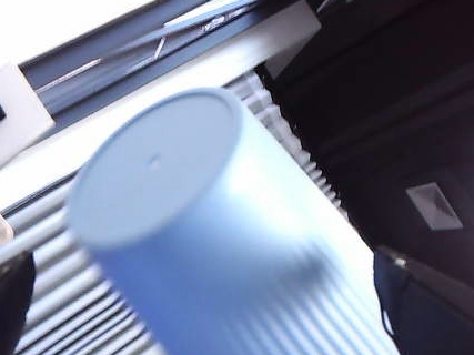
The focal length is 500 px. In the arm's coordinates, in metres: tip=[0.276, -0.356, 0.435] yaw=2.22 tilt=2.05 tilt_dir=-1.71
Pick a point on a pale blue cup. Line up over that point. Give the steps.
Pale blue cup: pixel (219, 263)
Going straight down, the gripper lands at: (204, 265)
Gap right in the image ≈ 0.002 m
Gap up in the image ≈ 0.000 m
Image right, in the arm's axes = (cos(yaw), sin(yaw)) = (cos(2.22), sin(2.22)) = (-0.605, 0.797)
Image up, in the arm's axes = (-sin(yaw), cos(yaw)) = (-0.797, -0.605)
Move = gap right * image right + gap up * image up = 0.002 * (-0.605, 0.797) + 0.000 * (-0.797, -0.605) = (-0.001, 0.002) m
Goal = tip + move = (0.276, -0.356) + (-0.001, 0.002) = (0.275, -0.354) m
Length of the move = sqrt((-0.001)^2 + 0.002^2) = 0.002 m
Already lined up (within 0.02 m)? 0.002 < 0.02, so yes
